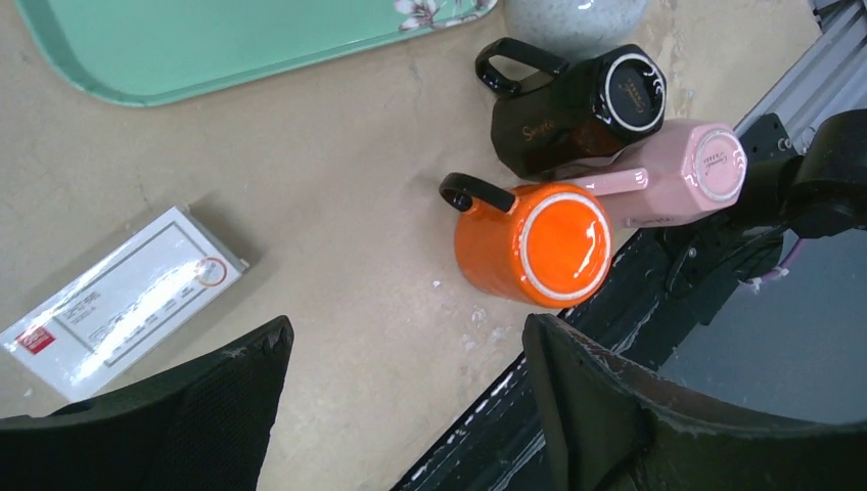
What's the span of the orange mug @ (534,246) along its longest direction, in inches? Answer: Around 4.5 inches, longest side.
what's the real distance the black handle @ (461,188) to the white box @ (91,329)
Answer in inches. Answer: Close to 9.0 inches.
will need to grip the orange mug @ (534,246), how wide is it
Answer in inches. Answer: About 3.0 inches across.
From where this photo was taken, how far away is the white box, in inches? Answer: Roughly 9.4 inches from the viewpoint.
